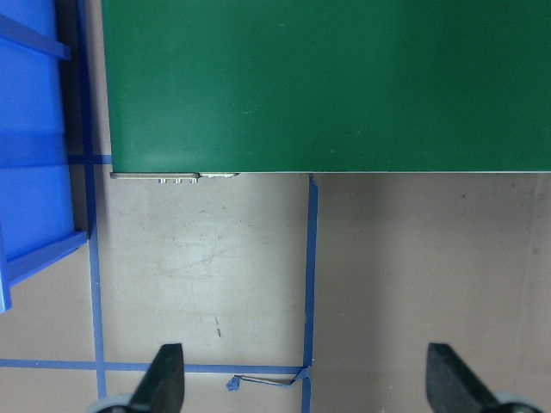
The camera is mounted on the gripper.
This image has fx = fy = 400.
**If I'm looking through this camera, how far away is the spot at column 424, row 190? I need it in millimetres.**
426 millimetres

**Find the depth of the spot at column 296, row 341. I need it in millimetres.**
454 millimetres

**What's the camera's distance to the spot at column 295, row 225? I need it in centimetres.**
43 centimetres

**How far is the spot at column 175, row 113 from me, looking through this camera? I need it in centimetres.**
35 centimetres

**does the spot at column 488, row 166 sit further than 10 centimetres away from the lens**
Yes

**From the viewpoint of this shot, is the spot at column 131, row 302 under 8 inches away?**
No

